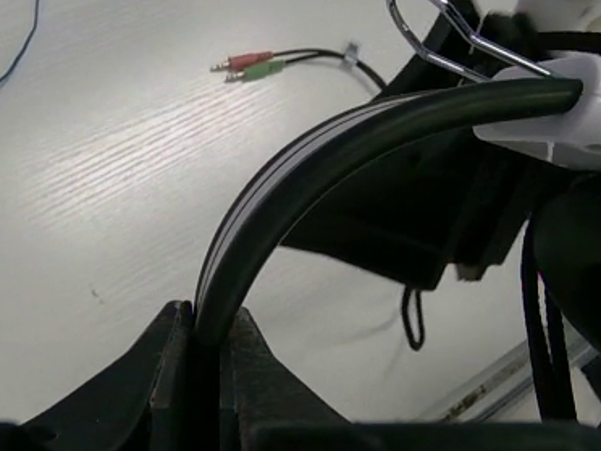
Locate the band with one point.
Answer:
(323,165)

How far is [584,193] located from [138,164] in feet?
1.11

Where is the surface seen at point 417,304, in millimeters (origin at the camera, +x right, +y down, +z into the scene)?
(86, 59, 481)

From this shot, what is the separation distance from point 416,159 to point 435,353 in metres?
0.27

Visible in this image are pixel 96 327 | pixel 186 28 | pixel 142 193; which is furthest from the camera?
pixel 186 28

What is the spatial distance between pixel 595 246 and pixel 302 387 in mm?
90

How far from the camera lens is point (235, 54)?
480 millimetres

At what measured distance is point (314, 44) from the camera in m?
0.51

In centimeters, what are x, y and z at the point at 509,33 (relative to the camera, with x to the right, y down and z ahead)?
(7.7, -7.1, 24.6)

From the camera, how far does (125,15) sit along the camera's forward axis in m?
0.46

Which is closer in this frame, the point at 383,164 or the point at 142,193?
the point at 383,164

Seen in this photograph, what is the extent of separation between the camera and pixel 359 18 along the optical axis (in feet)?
1.72

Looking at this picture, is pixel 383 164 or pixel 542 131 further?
pixel 383 164

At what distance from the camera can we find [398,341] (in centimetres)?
47.0

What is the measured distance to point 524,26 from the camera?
250mm

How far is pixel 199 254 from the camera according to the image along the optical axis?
435mm

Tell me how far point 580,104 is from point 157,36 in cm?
39.3

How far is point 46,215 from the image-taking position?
40.6cm
